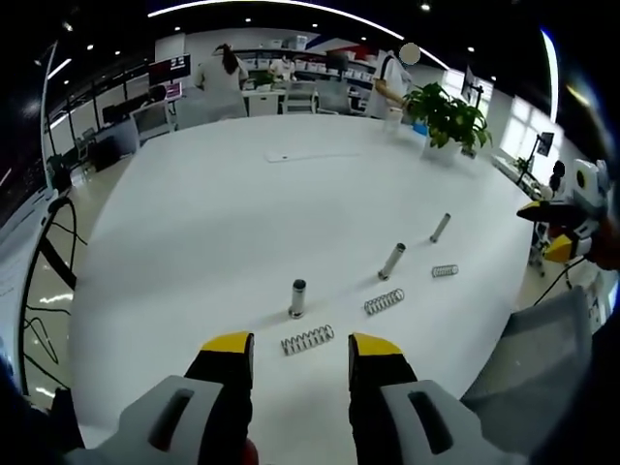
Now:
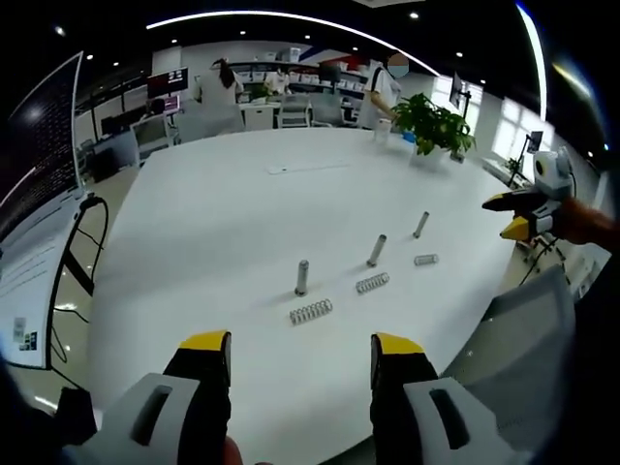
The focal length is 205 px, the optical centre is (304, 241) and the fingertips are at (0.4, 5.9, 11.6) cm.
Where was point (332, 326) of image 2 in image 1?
[333, 358]
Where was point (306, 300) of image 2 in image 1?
[302, 325]
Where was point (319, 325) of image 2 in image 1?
[317, 354]
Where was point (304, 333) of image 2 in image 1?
[299, 365]
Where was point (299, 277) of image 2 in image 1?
[294, 297]
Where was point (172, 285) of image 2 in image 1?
[153, 294]
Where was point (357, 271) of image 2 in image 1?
[367, 286]
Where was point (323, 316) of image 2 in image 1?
[322, 344]
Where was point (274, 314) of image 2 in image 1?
[265, 337]
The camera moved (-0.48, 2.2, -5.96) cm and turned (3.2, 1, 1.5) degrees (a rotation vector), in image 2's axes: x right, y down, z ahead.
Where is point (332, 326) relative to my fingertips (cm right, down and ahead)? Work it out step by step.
Match in image 1: (333, 358)
Lens distortion: too large to triangulate
Depth ~ 23.7 cm
Right of the camera ~ 3.4 cm
Down from the camera ~ 10.5 cm
From the fingertips = (right, down, depth) - fingertips = (3.4, 10.5, 23.7) - (0.4, 5.9, 11.6) = (3.0, 4.6, 12.1) cm
Between the fingers? no
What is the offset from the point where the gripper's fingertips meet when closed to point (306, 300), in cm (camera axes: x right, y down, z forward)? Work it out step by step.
Match in image 1: (302, 325)
Lens distortion: small
Corrected for the turn = (302, 325) rotated by (-3.2, -1, -1.5) degrees = (301, 339)
Disparity in y = 339 - 300 = 39 px
Pixels from centre = 339 - 241 = 98 px
Depth = (focal length * move down - pixels from centre * move ahead) / disparity = (205 * 2.2 - 98 * (-5.96)) / 39 = (451 - (-584.08)) / 39 = 1035.08 / 39 = 26.5 cm
Right of the camera ~ 0.3 cm
Down from the camera ~ 7.8 cm
From the fingertips = (right, down, depth) - fingertips = (0.3, 7.8, 26.5) - (0.4, 5.9, 11.6) = (-0.1, 1.9, 14.9) cm
Between the fingers? no
